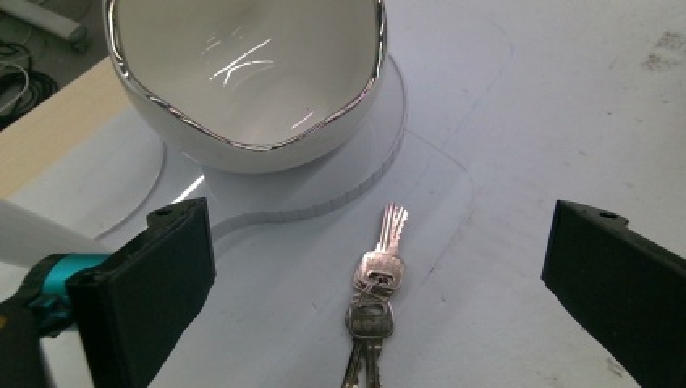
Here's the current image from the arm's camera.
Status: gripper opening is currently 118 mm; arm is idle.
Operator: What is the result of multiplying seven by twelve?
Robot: Eighty-four
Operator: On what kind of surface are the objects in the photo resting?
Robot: The objects are resting on a pale, slightly marked tabletop.
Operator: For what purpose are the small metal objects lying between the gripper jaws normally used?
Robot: Opening and closing locks
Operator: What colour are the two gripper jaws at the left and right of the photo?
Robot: Black
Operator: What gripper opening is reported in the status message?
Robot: 118 mm
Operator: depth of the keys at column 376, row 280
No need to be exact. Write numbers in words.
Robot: One hundred ninety-seven millimetres.
